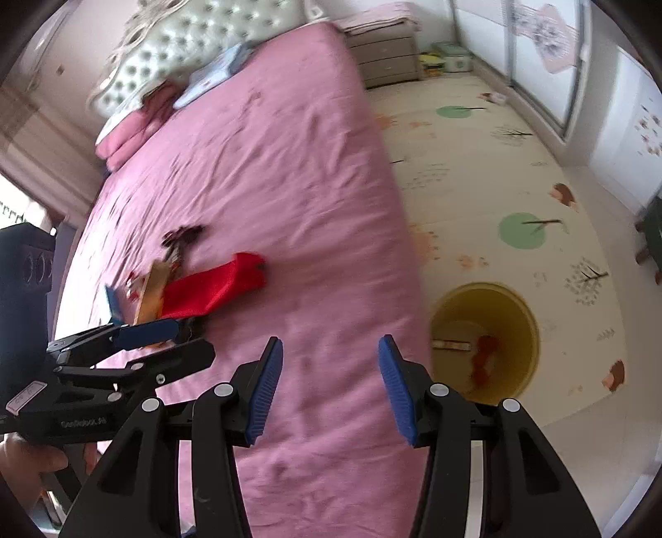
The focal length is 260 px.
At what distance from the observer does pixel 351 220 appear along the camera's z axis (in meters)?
0.346

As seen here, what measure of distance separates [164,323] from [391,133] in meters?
1.233

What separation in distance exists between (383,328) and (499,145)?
44.34 inches

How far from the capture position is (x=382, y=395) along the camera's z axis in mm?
246

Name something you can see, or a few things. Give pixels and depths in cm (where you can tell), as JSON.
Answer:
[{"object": "bin", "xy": [516, 327], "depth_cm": 47.1}, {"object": "headboard", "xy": [186, 46]}, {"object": "floor mat", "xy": [475, 174], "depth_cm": 84.5}, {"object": "bed", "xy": [290, 174], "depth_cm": 42.1}]

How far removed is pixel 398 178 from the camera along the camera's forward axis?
3.132 ft

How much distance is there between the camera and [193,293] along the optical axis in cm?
36.3

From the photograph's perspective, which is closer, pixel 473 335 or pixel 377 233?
pixel 377 233

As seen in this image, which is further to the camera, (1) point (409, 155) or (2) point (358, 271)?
(1) point (409, 155)

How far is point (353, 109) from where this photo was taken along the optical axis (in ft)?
1.477

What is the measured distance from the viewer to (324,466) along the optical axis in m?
0.228

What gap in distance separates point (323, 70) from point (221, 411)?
0.843m

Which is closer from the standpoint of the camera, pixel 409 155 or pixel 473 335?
pixel 473 335

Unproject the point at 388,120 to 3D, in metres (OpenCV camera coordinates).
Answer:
(0.305, -0.818, 1.110)

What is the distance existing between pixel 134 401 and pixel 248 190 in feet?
1.419

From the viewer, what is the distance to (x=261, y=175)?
44.7cm

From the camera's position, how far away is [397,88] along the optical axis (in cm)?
120.9

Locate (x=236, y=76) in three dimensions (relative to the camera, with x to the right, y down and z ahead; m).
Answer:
(-0.465, -1.003, 0.906)
